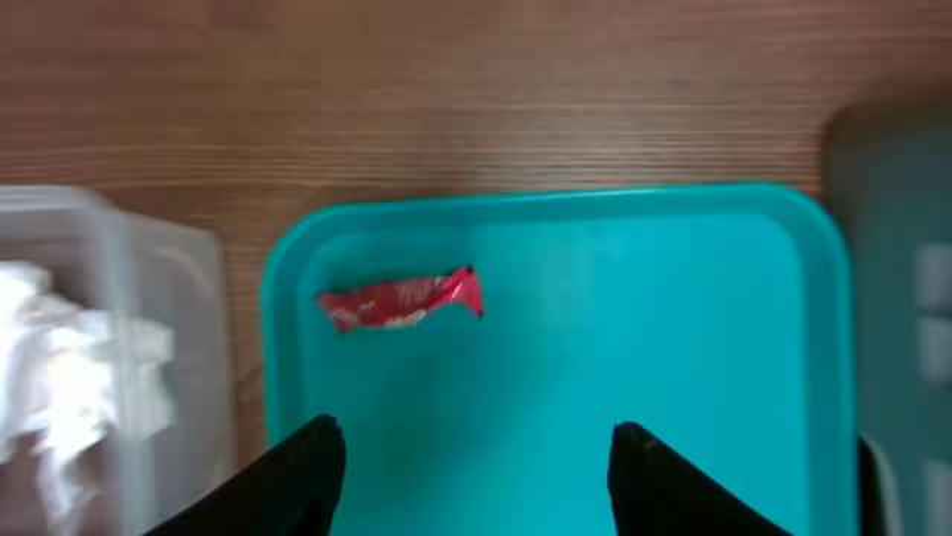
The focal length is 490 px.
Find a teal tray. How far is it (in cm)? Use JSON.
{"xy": [671, 328], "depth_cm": 25.8}
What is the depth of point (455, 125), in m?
0.26
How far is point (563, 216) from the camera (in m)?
0.25
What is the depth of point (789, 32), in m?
0.26
